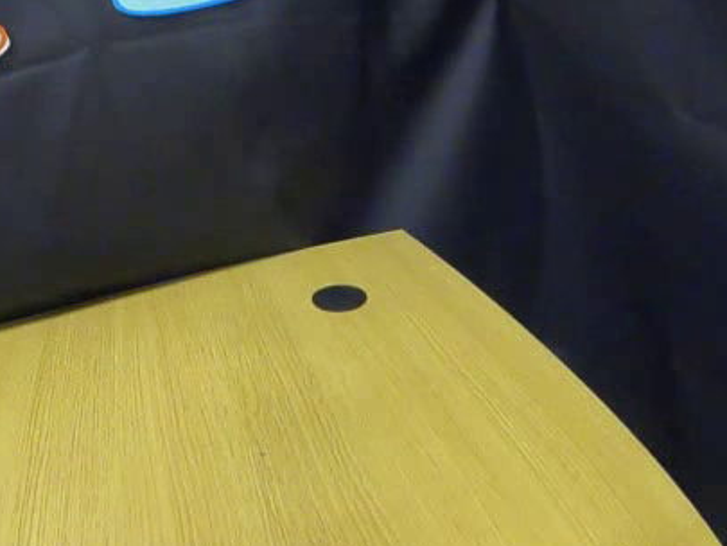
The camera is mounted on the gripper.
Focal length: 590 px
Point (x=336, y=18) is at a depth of 68 centimeters.
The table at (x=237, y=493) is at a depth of 38 centimeters.
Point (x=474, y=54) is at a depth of 79 centimeters.
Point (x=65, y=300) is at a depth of 64 centimeters.
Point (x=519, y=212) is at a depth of 89 centimeters.
